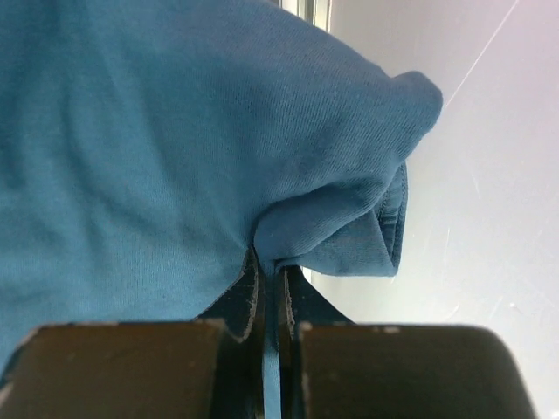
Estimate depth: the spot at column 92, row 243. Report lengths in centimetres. Close to 16.6 cm.
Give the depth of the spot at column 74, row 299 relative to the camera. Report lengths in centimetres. I'd estimate 17.4 cm.
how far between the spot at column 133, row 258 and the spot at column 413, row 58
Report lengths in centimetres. About 17.4 cm, straight-line.
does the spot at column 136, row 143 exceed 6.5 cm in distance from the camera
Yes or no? yes
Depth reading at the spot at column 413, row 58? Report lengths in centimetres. It's 17.3 cm away.
